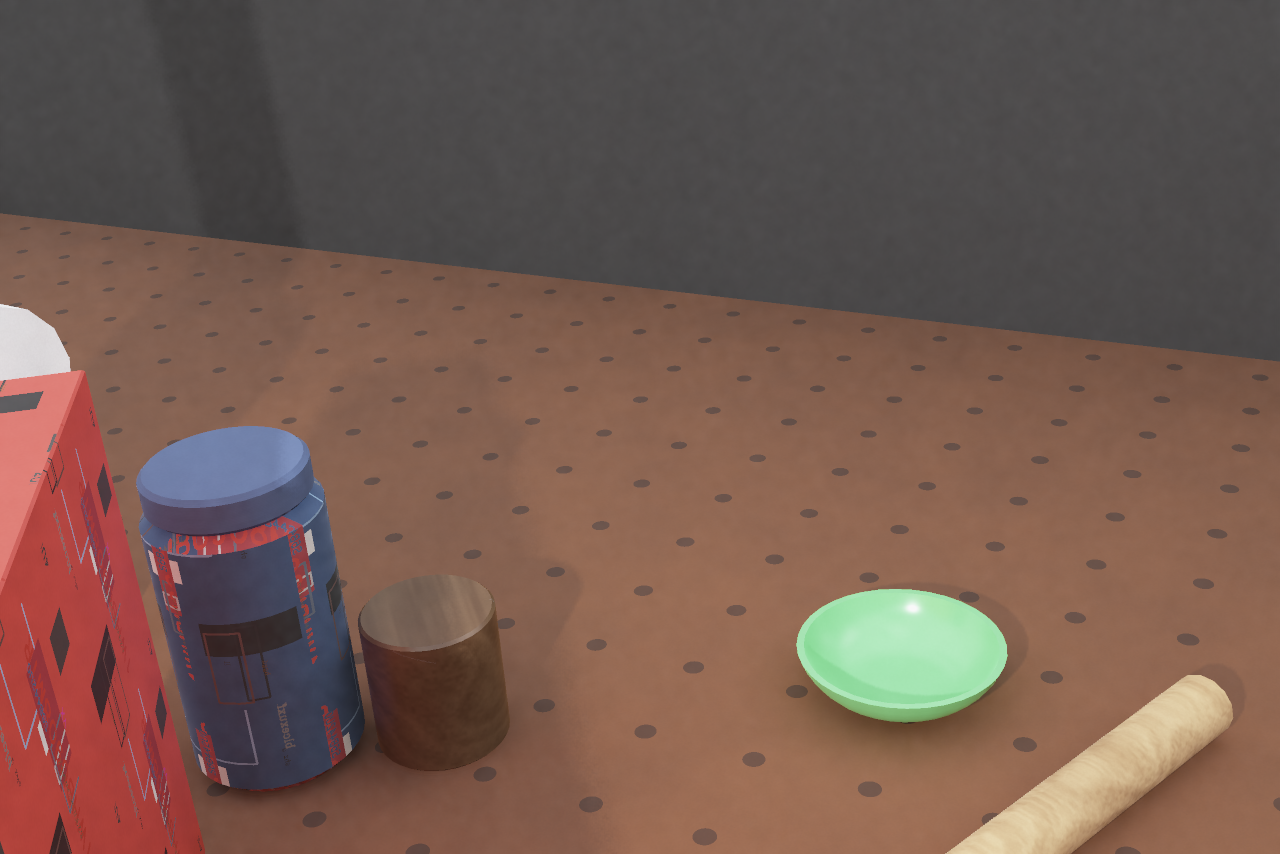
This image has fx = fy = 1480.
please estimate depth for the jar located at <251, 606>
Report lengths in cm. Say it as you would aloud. fifty-five centimetres
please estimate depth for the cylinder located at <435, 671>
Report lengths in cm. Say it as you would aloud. fifty-seven centimetres
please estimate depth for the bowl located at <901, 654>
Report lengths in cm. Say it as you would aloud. sixty-four centimetres
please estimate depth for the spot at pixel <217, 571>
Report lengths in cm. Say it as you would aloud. fifty-four centimetres
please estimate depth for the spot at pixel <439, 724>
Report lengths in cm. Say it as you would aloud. fifty-eight centimetres
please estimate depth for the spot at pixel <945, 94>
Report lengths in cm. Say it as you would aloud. ninety-one centimetres
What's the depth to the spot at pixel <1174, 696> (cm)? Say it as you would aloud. fifty-seven centimetres
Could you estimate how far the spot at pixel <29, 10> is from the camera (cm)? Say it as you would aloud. one hundred twenty-two centimetres
